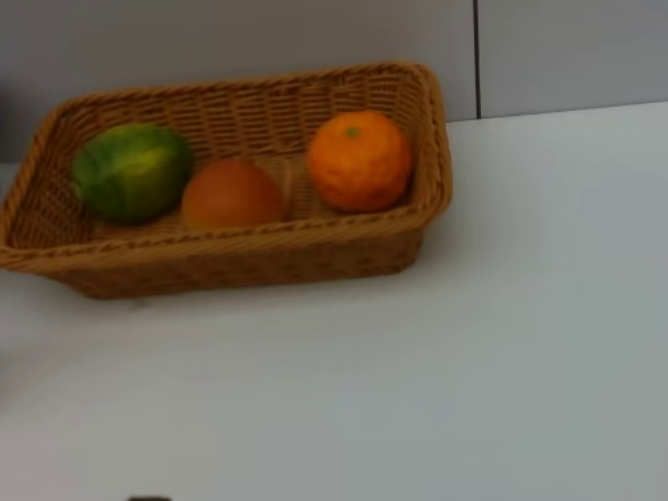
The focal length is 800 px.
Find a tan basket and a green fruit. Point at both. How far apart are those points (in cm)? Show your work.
Tan basket: pixel (265, 119), depth ≈ 65.7 cm
Green fruit: pixel (131, 173), depth ≈ 56.9 cm
Gap across the image ≈ 9.7 cm
Depth gap = 65.7 - 56.9 = 8.8 cm
Straight-line distance = sqrt(gap across the image^2 + depth gap^2) = sqrt(9.7^2 + 8.8^2) = 13.1 cm
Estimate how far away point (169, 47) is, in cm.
63.5
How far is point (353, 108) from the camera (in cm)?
66.2
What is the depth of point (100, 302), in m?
0.576
